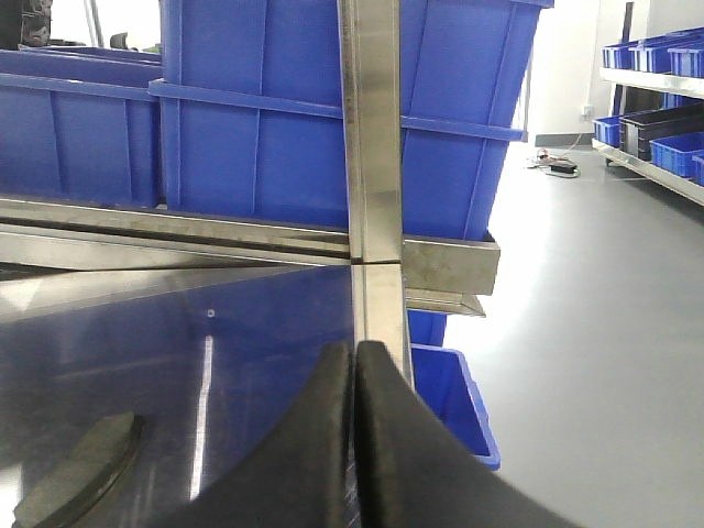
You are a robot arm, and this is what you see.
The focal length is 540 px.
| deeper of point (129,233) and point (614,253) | point (614,253) |
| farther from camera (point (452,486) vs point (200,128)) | point (200,128) |
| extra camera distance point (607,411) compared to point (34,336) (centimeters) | 124.8 |
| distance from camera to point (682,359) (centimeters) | 200.7 |
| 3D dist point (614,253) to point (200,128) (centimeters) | 272.4 |
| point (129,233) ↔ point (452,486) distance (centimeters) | 70.2 |
